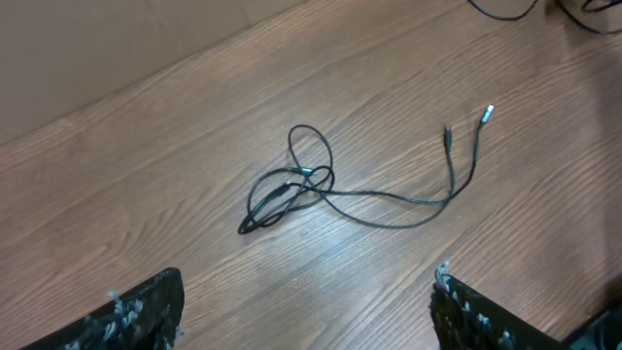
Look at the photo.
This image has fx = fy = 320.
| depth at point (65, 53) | 48.1 centimetres |
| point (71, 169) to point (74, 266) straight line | 16.7 centimetres |
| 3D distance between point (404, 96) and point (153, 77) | 47.7 centimetres |
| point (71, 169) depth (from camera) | 54.2 centimetres |
